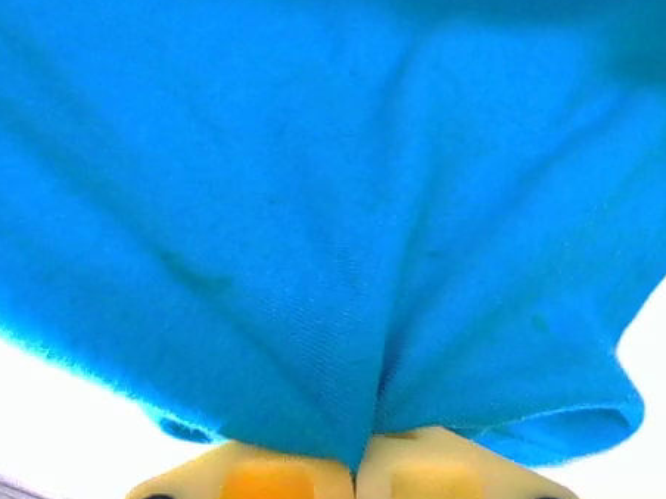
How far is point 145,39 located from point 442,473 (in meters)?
0.178

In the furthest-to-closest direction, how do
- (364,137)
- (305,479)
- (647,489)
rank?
1. (647,489)
2. (364,137)
3. (305,479)

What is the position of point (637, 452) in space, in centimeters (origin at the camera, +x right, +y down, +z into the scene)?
(13.3, 8.9, 25.2)

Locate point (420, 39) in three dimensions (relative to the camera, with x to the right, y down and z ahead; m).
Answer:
(0.031, -0.076, 0.204)

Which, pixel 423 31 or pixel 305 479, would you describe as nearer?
pixel 305 479

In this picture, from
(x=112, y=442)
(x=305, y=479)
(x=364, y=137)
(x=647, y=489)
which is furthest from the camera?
(x=112, y=442)

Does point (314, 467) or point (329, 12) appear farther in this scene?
point (329, 12)

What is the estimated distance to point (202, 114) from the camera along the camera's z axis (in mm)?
184

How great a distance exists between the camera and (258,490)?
0.240 feet

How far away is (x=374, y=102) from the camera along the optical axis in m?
0.194

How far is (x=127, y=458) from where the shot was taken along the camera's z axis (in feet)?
0.946

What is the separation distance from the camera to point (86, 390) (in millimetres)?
288

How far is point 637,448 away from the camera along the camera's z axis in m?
0.252

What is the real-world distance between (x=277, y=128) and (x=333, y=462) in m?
0.131

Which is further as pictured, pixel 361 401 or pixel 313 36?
pixel 313 36

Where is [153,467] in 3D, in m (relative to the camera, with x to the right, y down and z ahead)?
(-0.087, 0.106, 0.287)

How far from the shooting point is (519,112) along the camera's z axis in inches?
7.76

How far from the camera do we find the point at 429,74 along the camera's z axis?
0.653 ft

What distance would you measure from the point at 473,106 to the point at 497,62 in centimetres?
2.1

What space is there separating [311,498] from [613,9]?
20.9cm

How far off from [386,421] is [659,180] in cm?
17.6

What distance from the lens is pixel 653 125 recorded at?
0.673 feet

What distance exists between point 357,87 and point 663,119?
11.4 centimetres
